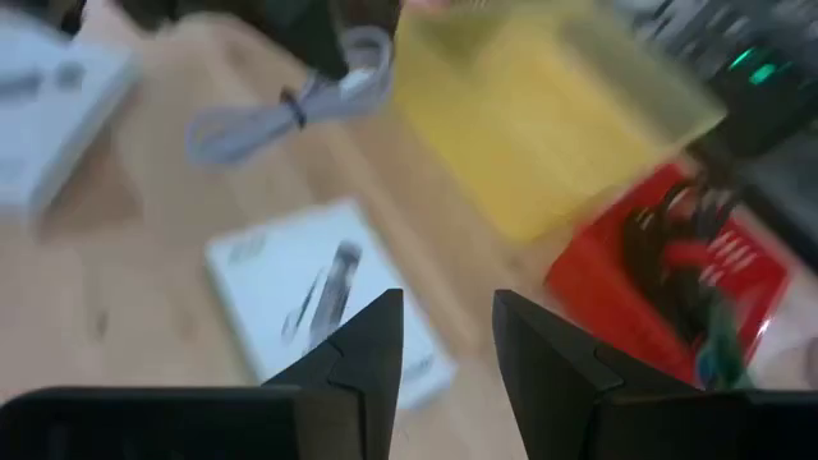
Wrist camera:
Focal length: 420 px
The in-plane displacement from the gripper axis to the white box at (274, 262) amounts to 8.0 centimetres to the left and 3.2 centimetres down.
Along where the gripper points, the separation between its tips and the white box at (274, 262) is 9.4 centimetres.
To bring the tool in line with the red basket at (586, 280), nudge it right.
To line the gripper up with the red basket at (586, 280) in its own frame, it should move 9.3 centimetres to the right and 5.7 centimetres down.
